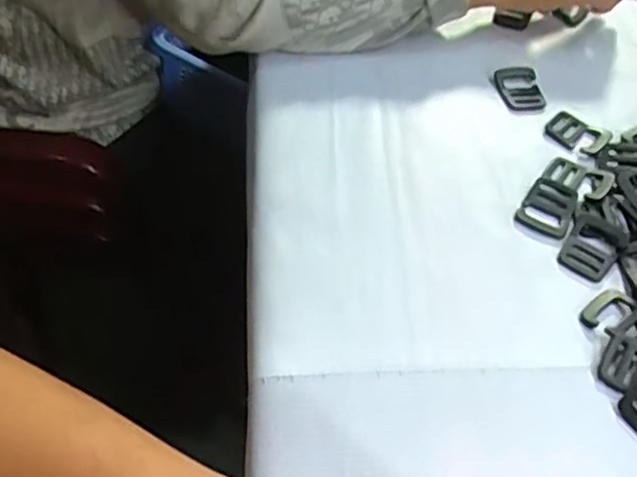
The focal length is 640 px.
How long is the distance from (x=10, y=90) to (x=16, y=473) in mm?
454

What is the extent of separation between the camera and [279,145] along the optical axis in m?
0.45

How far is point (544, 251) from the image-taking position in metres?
0.40

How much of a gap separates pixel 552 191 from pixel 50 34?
44.6 centimetres

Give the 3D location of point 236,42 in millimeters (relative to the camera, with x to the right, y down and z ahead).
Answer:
(-63, -150, 494)

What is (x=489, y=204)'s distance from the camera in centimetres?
42.8

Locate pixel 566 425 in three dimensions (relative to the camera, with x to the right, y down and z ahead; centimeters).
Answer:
(12.7, 9.7, 33.2)

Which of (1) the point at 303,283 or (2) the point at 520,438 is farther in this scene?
(1) the point at 303,283

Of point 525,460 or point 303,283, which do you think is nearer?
point 525,460

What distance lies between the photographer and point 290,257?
393 mm

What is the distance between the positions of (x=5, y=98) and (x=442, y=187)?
439 mm

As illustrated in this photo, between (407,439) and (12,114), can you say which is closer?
(407,439)

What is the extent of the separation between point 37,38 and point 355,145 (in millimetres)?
328

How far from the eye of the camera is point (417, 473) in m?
0.31

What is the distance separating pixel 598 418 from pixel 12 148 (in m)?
0.56

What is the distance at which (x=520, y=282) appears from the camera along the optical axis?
38.7 centimetres

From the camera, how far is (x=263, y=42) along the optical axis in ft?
1.62

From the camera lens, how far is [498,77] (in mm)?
498

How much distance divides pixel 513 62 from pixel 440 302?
0.780 ft

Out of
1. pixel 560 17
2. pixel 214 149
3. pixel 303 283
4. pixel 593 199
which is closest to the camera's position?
pixel 303 283

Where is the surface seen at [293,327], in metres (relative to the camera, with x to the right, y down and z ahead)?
(-0.014, 0.049, 0.359)

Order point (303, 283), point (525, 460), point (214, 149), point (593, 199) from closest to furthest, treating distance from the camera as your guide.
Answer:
point (525, 460) < point (303, 283) < point (593, 199) < point (214, 149)

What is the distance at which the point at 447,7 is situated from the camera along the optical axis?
19.48 inches
